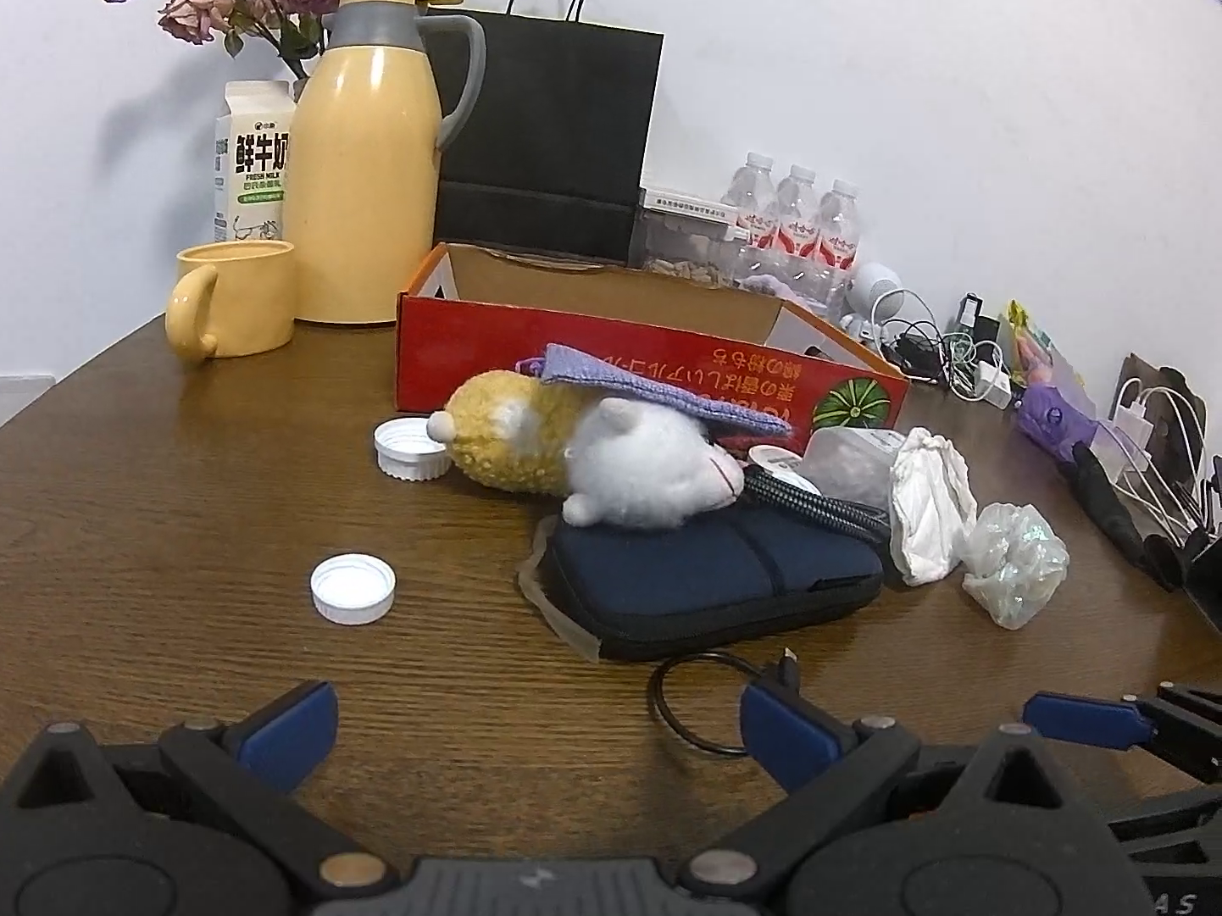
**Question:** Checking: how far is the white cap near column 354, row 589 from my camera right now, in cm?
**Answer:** Looks like 21.2 centimetres.

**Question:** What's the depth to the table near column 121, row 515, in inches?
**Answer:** 9.5 inches from the camera.

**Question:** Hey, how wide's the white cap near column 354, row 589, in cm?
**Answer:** 3.1 centimetres or so.

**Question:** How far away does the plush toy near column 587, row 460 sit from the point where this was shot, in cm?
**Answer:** 21.8 centimetres.

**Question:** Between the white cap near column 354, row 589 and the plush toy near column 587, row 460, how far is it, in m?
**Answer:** About 0.092 metres.

